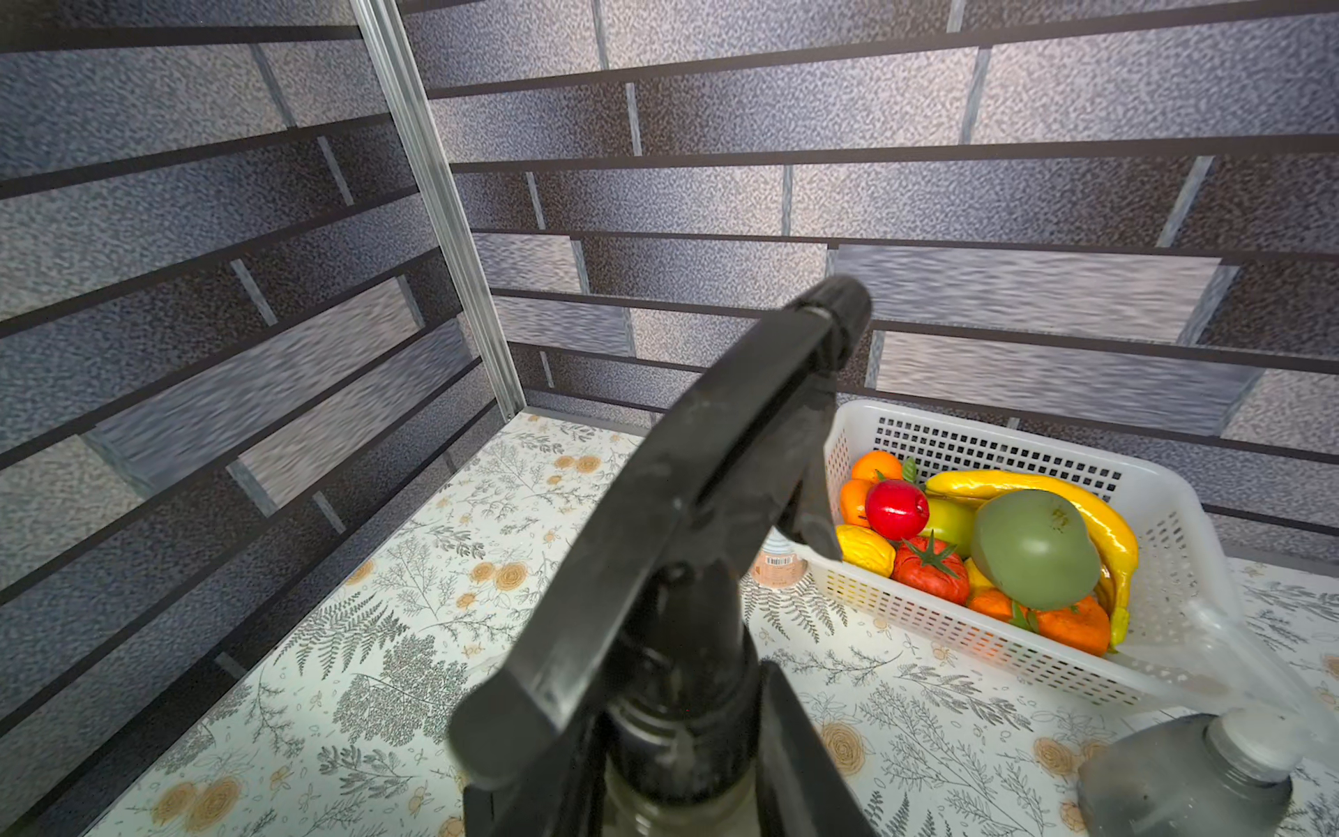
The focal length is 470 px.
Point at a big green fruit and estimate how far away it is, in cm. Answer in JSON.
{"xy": [1034, 553], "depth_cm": 39.9}
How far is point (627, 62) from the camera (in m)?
0.53
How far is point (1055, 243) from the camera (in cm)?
47.4
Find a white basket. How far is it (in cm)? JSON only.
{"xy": [1141, 678], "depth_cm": 34.1}
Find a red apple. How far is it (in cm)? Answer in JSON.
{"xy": [895, 503], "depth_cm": 48.8}
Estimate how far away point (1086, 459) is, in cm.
51.7
